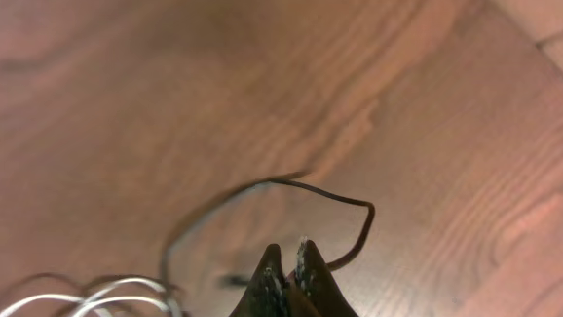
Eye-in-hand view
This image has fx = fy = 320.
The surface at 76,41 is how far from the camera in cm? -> 29.9
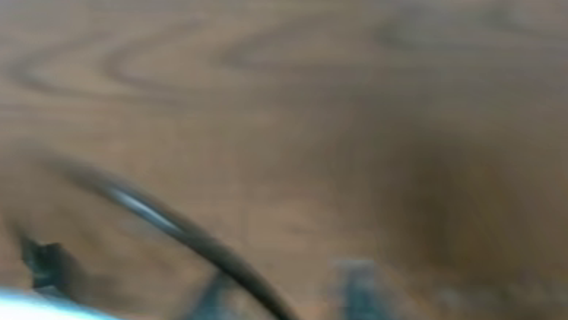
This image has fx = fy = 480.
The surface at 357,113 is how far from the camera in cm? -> 37.4
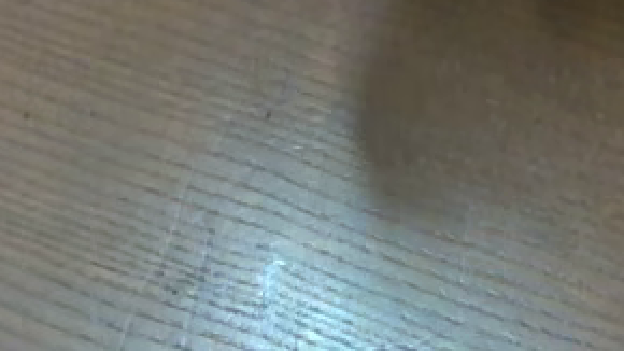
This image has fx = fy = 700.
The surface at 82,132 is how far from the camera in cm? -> 18.5
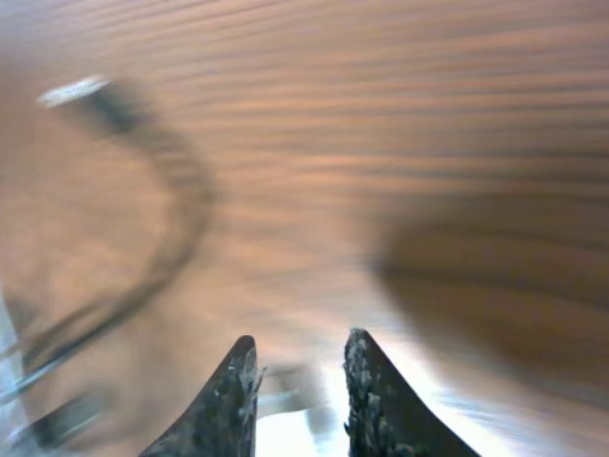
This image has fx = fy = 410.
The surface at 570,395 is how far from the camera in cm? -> 10.9
